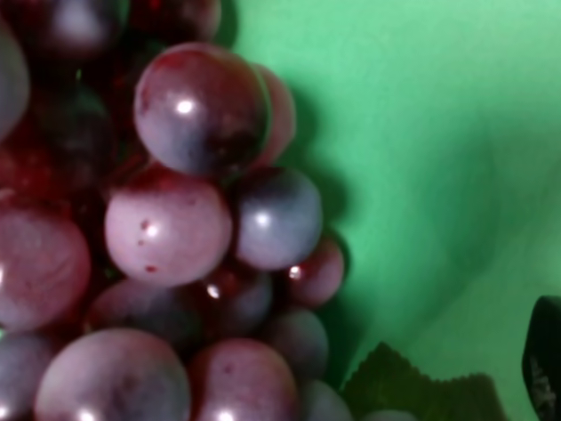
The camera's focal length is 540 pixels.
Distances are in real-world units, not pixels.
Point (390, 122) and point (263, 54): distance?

28mm

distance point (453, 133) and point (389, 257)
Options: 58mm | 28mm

28mm

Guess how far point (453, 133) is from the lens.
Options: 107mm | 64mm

107mm

